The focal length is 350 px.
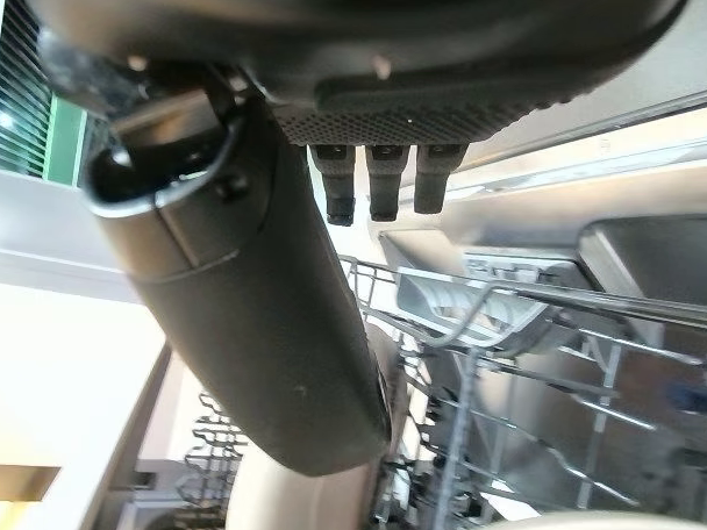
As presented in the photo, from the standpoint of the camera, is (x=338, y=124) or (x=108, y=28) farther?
(x=338, y=124)

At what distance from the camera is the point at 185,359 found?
69 millimetres

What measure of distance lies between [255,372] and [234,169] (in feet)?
0.126

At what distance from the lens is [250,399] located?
7.2 cm

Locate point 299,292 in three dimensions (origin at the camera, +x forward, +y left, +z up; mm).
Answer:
(62, 10, -5)

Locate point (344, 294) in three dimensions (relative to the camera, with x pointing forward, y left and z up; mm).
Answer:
(76, 2, -6)

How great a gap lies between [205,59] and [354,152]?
0.079m

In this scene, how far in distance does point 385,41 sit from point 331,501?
0.237 metres

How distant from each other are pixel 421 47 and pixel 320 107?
0.017m

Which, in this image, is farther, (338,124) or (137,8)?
(338,124)

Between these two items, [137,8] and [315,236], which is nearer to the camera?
[137,8]

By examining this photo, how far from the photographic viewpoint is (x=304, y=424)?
0.264ft

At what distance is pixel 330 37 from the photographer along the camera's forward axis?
0.147ft

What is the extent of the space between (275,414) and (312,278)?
34mm

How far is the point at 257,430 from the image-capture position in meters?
0.080

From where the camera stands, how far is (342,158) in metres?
0.120

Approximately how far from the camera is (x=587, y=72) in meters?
0.051

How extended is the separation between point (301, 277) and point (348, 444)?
0.054 m

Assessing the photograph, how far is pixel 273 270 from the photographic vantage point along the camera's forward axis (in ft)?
0.190

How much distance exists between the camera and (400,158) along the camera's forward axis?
125 mm

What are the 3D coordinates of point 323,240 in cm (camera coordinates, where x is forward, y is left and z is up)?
(6.9, 0.6, 0.5)
